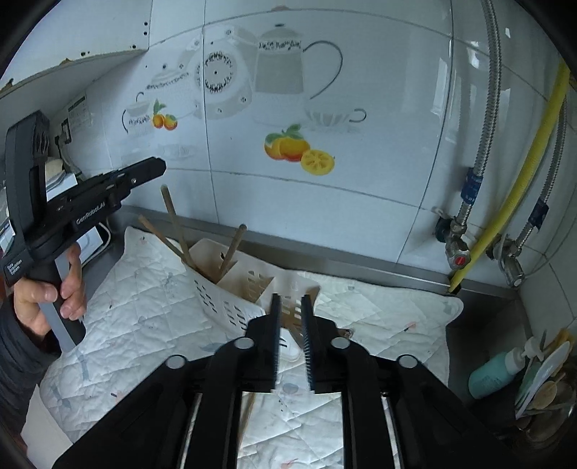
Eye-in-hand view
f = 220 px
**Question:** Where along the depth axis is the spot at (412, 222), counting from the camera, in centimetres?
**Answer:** 29.0cm

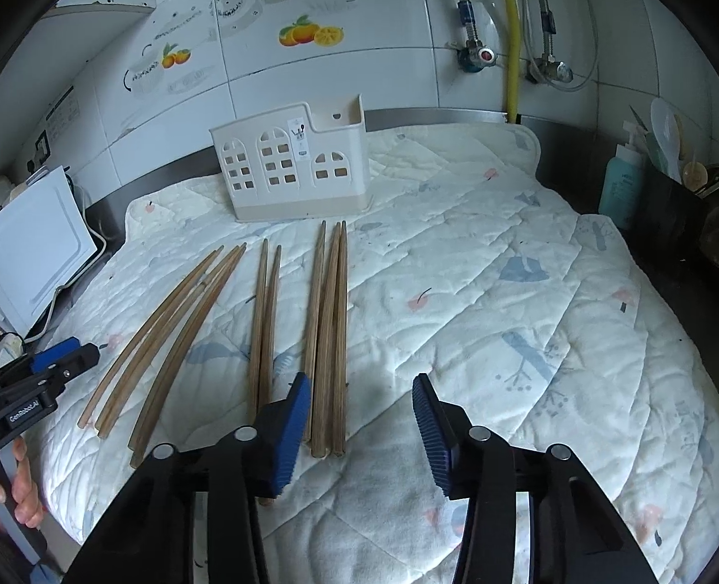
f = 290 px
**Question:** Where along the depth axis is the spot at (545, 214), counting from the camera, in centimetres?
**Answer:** 28.3cm

